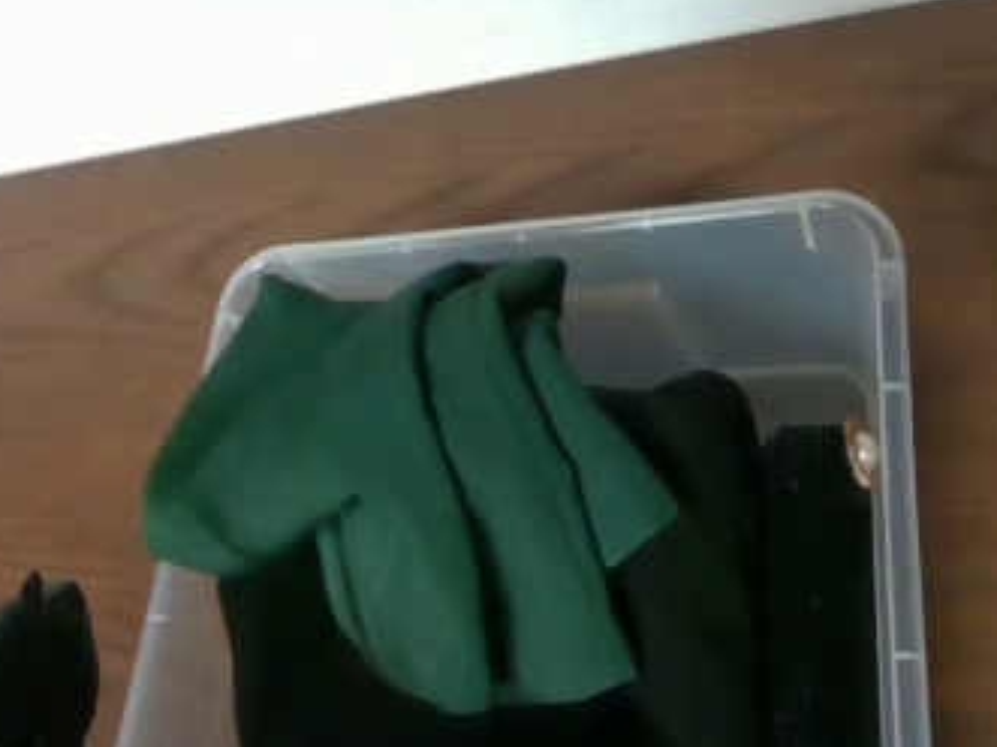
1. Answer right or left: where is the container seen at (745, 287) relative to the green garment seen at (390, 429) in the photo?
right
2. Straight-line check: does the black garment seen at (817, 555) lie within 40 cm of the fingertips? True or false?
True.
3. In the image, to move the green garment seen at (390, 429) to the black garment seen at (817, 555), is the direction down or up?
down
4. Picture-wise, does getting the black garment seen at (817, 555) to the container seen at (745, 287) require moving it down or up?
up
5. Looking at this image, if the gripper moves 10 cm forward, will the fingertips stop short of the container seen at (745, 287)? True or false?
True.
